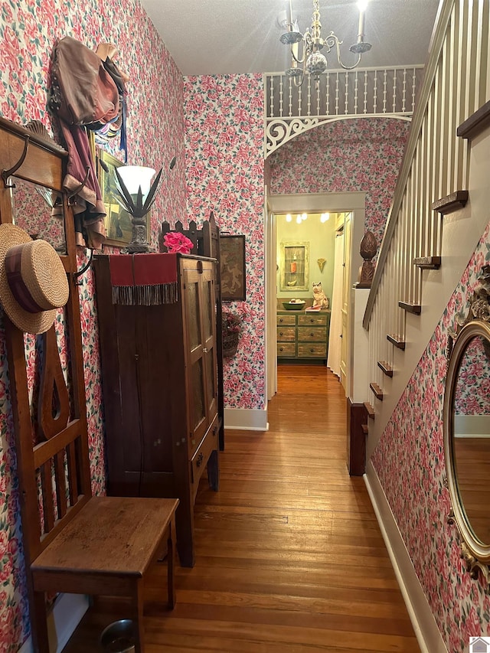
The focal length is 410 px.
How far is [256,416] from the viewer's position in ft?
13.4

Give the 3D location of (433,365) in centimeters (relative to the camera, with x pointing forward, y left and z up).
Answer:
(164, -75, -16)

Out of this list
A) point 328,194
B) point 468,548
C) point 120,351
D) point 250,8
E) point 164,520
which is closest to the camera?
point 468,548

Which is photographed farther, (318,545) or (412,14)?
(412,14)

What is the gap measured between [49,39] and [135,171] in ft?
2.11

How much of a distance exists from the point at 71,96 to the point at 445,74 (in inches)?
57.3

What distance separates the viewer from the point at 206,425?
255cm

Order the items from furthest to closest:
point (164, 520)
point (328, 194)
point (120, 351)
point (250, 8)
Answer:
1. point (328, 194)
2. point (250, 8)
3. point (120, 351)
4. point (164, 520)

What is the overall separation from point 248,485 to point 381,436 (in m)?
1.04

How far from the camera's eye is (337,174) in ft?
14.5

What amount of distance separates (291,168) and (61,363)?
3.55m

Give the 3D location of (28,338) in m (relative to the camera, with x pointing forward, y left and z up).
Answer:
(1.52, 0.80, -0.05)

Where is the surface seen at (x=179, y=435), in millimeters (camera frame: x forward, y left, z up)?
(2088, 332, -555)

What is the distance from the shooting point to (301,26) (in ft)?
9.81

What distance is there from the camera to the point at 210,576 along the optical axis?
2.10 meters

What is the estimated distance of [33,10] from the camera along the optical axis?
5.06 feet

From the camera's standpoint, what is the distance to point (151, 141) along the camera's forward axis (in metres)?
2.93

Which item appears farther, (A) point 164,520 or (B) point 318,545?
(B) point 318,545

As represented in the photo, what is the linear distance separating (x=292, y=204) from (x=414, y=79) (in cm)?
156

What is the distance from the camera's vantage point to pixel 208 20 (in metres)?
2.89

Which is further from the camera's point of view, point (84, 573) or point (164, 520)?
point (164, 520)

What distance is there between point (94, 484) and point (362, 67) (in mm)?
3861

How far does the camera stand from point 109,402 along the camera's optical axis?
215 centimetres
